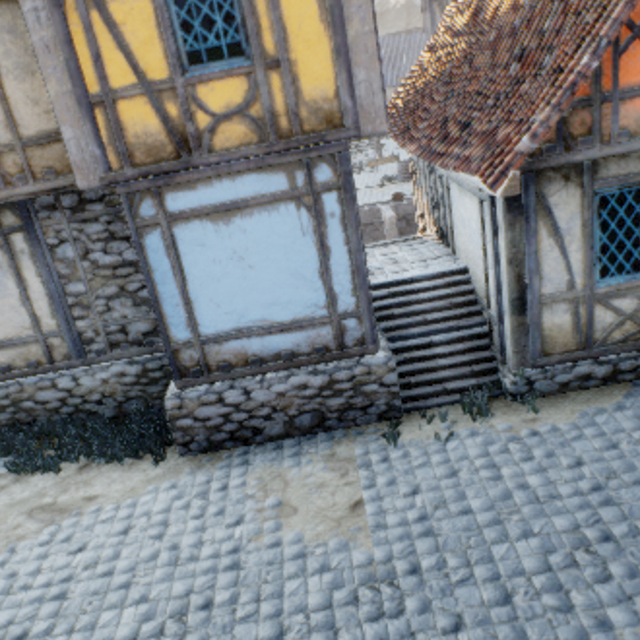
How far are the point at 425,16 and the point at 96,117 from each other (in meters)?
18.5

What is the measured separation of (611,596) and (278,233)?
557cm

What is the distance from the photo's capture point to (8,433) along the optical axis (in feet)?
34.7

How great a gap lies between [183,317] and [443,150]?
4.48 meters

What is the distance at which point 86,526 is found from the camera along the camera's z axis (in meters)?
8.01

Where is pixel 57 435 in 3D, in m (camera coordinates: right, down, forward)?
(-4.31, 1.90, 10.04)

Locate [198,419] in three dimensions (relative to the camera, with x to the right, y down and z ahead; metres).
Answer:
(-1.77, 1.46, 8.95)

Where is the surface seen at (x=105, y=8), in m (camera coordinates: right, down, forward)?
(-2.52, -3.64, 7.32)

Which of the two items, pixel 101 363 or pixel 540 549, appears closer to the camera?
pixel 540 549

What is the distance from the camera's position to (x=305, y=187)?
8.11 m

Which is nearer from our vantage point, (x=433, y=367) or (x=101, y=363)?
(x=433, y=367)

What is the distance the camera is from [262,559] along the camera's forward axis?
22.6 feet

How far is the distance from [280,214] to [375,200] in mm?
15836

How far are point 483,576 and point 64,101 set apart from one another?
23.8ft

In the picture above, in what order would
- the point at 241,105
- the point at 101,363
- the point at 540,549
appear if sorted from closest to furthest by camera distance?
the point at 540,549 < the point at 241,105 < the point at 101,363

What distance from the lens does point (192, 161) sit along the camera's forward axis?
26.0ft

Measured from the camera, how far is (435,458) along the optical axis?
8.09 meters

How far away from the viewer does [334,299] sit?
28.4 feet

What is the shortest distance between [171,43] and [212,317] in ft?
11.5

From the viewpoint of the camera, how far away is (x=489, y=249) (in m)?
8.94

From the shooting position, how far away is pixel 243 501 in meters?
7.94

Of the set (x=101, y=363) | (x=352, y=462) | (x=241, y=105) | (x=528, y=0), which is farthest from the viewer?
(x=101, y=363)

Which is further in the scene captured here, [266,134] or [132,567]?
[266,134]
